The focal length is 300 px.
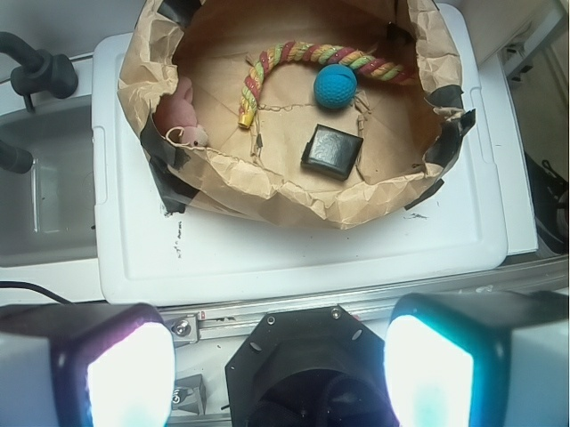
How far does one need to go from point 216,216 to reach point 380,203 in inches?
6.43

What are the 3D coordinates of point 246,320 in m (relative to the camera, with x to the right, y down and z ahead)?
(-0.024, 0.100, 0.283)

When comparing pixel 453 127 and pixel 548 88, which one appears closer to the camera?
pixel 453 127

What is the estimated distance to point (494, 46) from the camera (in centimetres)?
26.6

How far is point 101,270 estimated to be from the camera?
11.50 inches

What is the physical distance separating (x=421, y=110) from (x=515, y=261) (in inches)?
7.13

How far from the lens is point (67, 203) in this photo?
0.304m

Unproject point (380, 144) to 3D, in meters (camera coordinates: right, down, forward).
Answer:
(0.111, -0.074, 0.294)

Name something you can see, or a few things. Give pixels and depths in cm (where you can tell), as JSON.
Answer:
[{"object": "black hexagonal base plate", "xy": [302, 347]}, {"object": "black box", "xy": [333, 152], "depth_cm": 27.6}, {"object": "teal ball", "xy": [335, 86], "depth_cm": 26.9}, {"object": "white lid", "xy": [295, 248], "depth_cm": 28.9}, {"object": "pink soft toy", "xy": [183, 121]}]

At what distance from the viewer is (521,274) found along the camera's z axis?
0.280m

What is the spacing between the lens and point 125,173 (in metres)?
0.301

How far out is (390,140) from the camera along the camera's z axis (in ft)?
0.964

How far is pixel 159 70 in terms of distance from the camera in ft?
0.683

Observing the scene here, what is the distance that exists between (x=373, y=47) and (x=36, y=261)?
0.422 metres

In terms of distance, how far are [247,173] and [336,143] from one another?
0.124 meters

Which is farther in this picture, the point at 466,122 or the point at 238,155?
the point at 238,155

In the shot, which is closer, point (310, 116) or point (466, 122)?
point (466, 122)

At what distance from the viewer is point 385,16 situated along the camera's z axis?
271 mm
